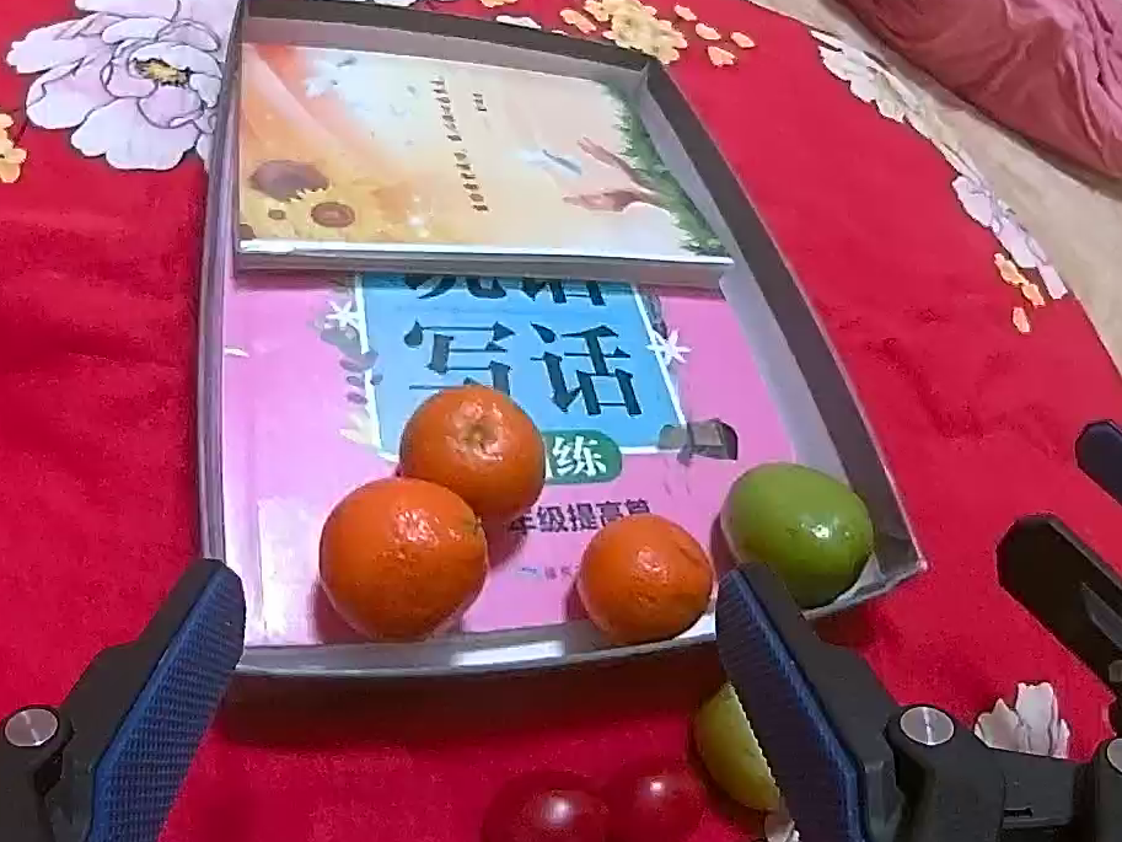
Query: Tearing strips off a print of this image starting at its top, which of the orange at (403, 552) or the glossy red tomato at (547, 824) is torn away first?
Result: the orange
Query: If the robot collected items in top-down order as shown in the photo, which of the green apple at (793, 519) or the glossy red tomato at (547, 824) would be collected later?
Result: the glossy red tomato
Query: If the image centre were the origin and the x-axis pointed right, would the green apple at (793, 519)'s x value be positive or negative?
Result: positive
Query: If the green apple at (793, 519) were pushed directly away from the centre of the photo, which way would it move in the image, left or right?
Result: right
